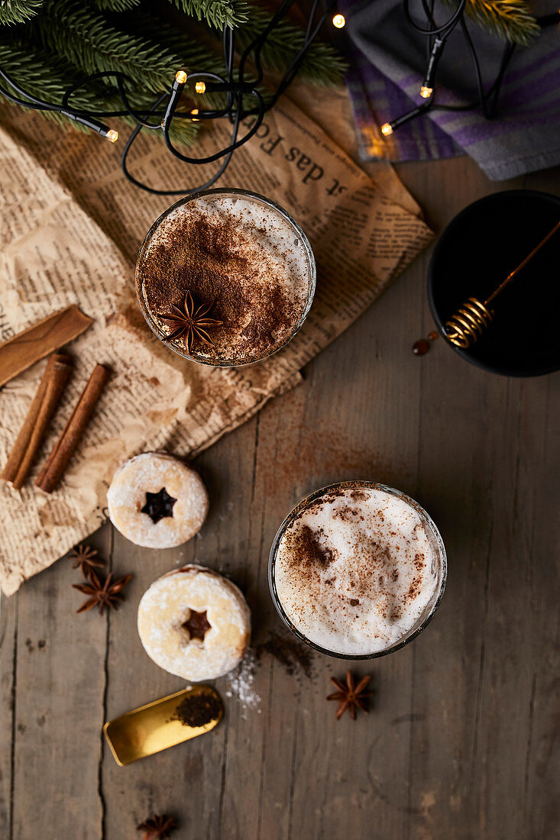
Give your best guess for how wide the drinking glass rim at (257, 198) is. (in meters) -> about 0.09 m
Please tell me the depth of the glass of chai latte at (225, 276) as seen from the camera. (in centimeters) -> about 33 cm
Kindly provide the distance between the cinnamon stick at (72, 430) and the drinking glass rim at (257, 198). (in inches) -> about 6 in
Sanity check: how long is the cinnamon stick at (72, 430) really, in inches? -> about 3 in
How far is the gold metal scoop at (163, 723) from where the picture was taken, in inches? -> about 15 in
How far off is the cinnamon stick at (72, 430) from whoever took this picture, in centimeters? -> about 37 cm
